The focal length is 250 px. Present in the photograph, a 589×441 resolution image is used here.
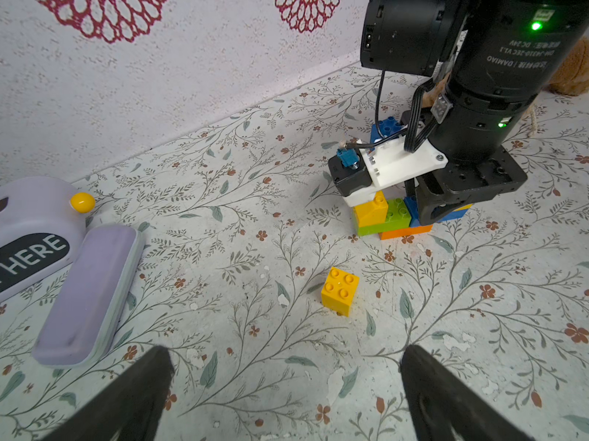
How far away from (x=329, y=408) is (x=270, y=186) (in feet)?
0.949

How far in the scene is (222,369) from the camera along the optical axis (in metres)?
0.269

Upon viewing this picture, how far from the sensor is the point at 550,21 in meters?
0.130

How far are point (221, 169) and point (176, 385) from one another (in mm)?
313

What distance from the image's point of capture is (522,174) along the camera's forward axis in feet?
0.656

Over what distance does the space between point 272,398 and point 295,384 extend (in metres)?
0.025

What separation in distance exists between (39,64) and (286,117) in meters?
0.411

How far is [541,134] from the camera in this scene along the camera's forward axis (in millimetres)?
377

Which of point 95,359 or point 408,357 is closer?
point 408,357

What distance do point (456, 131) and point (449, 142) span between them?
0.011m

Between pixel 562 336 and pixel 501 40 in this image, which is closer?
pixel 501 40

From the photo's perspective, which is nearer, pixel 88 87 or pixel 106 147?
pixel 88 87

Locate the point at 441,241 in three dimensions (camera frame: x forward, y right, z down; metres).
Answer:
(0.311, 0.183, 0.025)

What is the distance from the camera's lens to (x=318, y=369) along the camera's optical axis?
0.255 metres

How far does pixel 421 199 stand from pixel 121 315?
382 millimetres

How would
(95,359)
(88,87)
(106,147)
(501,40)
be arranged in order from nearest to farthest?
(501,40) → (95,359) → (88,87) → (106,147)

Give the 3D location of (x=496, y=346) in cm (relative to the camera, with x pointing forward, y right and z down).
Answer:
(24.3, 19.6, 11.5)

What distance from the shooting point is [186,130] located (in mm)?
552

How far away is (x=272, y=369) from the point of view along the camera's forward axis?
0.262m

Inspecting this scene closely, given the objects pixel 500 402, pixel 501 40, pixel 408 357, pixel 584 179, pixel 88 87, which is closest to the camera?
pixel 408 357

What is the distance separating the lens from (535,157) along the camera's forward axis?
0.357m

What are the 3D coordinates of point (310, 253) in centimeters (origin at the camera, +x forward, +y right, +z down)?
(32.9, 2.1, 4.1)

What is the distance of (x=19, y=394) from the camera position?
0.937ft
